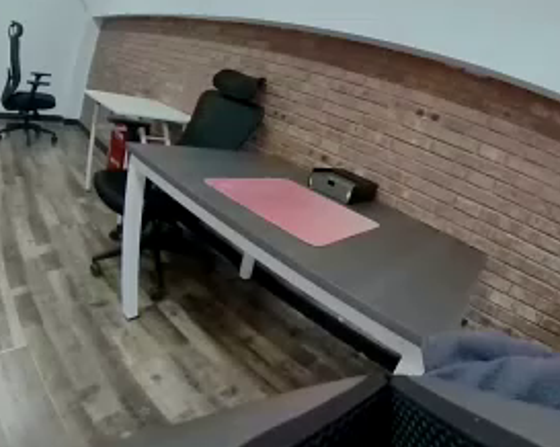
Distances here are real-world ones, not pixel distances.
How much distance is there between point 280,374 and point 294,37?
1695 millimetres

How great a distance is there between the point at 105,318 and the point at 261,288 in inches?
32.93

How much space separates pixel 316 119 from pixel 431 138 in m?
0.605

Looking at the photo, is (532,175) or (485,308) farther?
(485,308)

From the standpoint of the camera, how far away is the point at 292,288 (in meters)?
1.735

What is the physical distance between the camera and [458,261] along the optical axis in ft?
2.884

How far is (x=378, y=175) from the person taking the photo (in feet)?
4.372

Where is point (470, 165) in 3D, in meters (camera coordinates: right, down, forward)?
(0.741, -0.245, 1.054)

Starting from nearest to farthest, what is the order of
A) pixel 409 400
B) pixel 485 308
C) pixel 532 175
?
pixel 409 400 < pixel 532 175 < pixel 485 308

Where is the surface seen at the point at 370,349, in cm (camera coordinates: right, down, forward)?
(42.7, 64.5, 144.5)

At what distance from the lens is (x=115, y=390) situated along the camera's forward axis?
106.7cm

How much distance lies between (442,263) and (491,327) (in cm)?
53.7

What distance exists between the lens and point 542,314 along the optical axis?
2.932 feet

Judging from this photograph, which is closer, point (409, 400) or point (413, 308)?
point (409, 400)

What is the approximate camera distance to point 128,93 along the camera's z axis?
118.01 inches

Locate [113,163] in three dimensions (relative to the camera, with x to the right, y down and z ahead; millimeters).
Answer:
(-1510, -531, 2809)

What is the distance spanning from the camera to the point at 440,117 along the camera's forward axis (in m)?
1.121

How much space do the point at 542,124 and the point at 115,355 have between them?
190.0 centimetres

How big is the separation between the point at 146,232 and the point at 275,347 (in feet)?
3.043

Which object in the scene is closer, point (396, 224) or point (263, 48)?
point (396, 224)

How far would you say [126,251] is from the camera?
4.212 feet

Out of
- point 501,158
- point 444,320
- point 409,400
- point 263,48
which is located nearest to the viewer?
point 409,400

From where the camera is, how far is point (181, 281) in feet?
5.713
